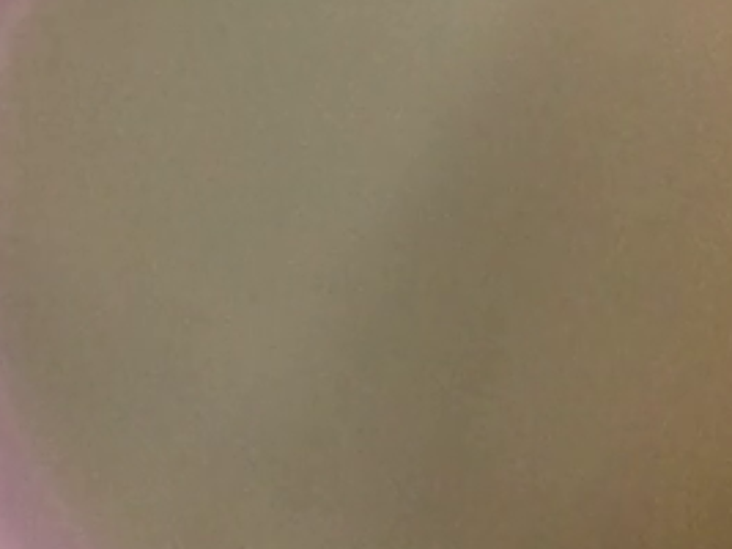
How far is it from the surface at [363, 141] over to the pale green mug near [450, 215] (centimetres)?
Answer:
0.8 centimetres
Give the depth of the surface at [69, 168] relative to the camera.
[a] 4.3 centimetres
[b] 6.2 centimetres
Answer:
[b] 6.2 centimetres
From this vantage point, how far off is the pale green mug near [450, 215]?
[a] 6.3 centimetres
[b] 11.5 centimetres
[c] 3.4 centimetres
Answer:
[a] 6.3 centimetres
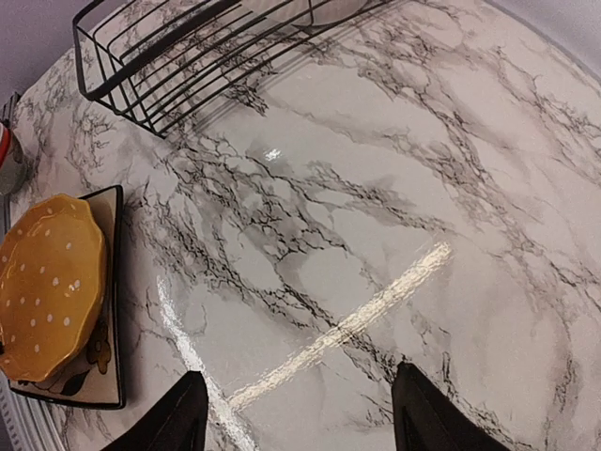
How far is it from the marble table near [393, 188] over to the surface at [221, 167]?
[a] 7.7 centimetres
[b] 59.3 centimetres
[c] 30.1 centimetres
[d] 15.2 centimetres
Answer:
[d] 15.2 centimetres
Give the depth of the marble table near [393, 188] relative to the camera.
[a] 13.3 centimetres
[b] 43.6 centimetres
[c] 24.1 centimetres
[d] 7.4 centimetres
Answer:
[c] 24.1 centimetres
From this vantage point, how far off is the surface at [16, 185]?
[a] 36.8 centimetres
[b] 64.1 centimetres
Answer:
[a] 36.8 centimetres
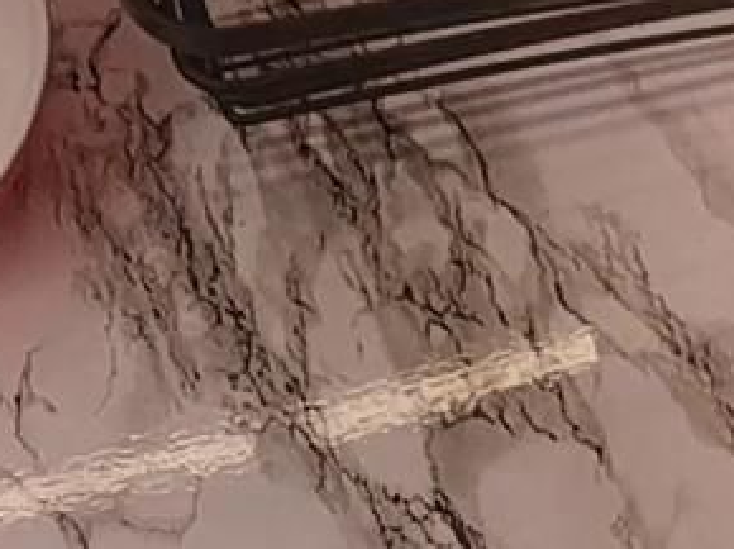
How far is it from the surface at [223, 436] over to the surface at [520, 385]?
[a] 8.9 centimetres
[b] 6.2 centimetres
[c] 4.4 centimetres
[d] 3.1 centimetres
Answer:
[a] 8.9 centimetres
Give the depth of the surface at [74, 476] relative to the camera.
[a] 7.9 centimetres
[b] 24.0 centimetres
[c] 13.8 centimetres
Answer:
[b] 24.0 centimetres
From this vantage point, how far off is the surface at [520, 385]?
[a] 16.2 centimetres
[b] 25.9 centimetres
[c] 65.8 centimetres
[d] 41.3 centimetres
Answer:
[b] 25.9 centimetres
